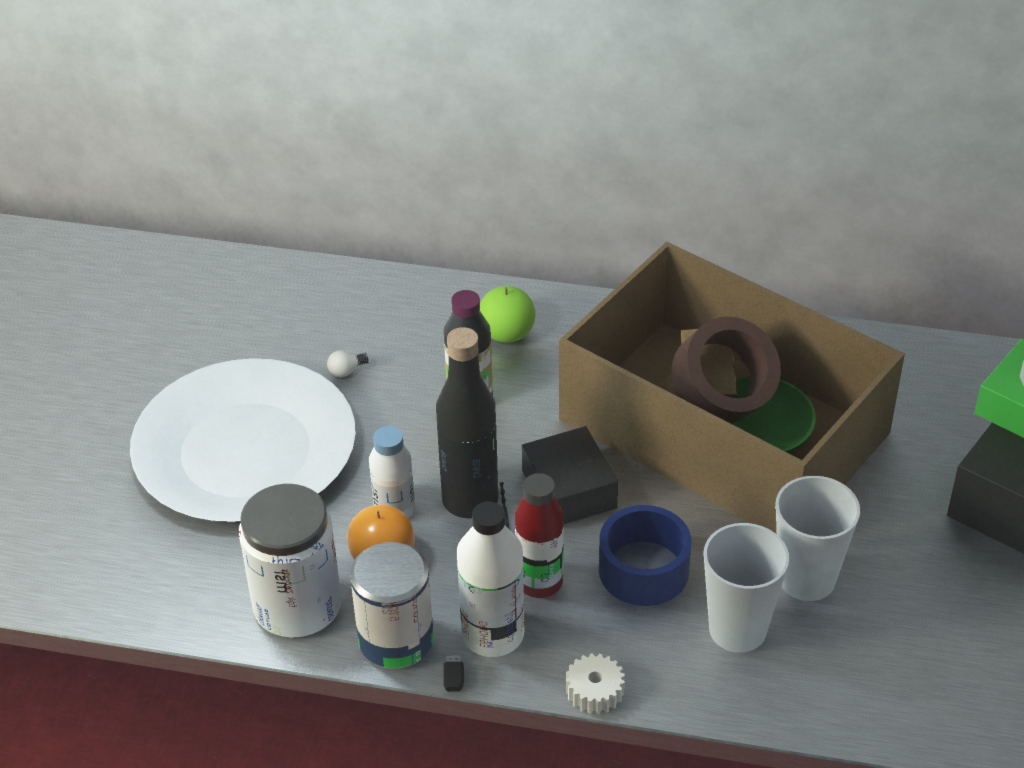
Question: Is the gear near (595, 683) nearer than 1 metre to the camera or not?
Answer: No.

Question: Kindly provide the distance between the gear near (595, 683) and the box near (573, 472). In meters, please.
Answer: About 0.25 metres.

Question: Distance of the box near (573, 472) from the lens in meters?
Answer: Looks like 1.91 metres.

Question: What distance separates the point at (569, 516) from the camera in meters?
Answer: 1.91 metres from the camera.

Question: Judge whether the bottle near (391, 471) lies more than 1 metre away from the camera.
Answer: Yes.

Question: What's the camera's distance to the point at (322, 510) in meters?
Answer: The camera is 1.75 metres from the point at (322, 510).

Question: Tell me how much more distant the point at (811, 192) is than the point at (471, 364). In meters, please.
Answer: 0.48 metres farther.

